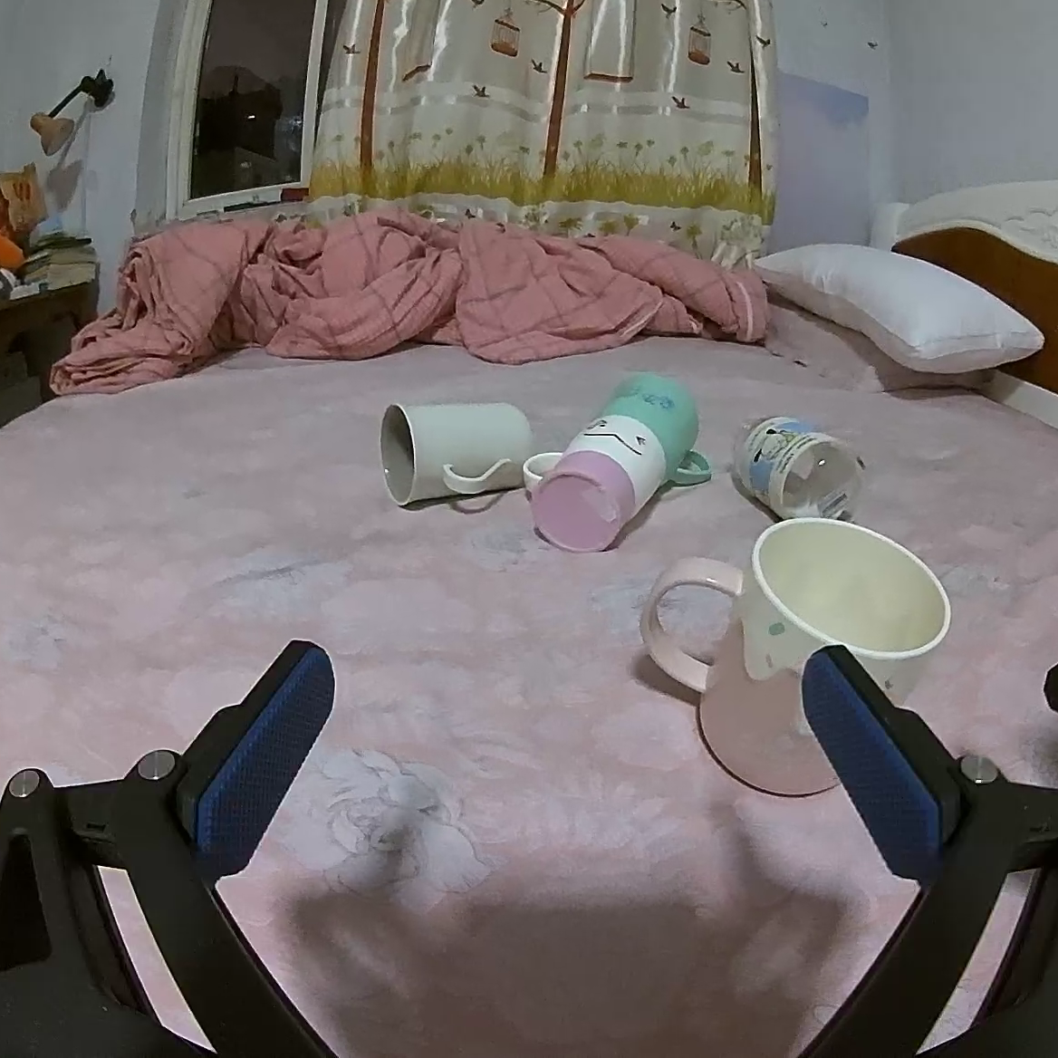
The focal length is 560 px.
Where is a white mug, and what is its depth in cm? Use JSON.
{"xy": [437, 450], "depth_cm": 41.6}
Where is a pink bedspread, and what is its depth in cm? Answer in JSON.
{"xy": [357, 287], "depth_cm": 98.6}
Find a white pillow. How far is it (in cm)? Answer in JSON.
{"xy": [930, 320], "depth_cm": 79.7}
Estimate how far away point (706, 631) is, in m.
0.298
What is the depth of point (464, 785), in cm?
19.1
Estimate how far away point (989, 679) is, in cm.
23.1
